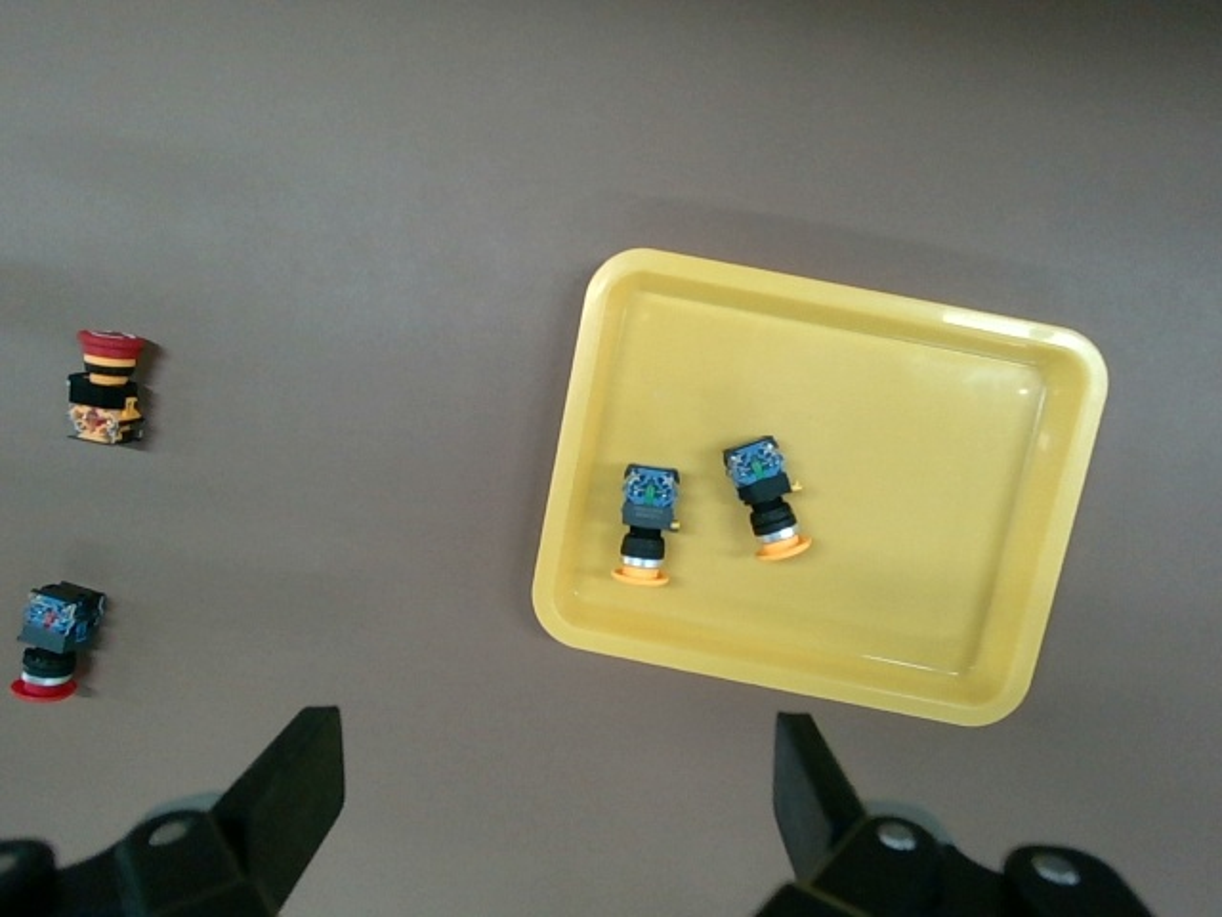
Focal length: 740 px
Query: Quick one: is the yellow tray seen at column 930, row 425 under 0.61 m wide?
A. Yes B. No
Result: A
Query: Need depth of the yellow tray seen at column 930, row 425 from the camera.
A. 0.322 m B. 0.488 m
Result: B
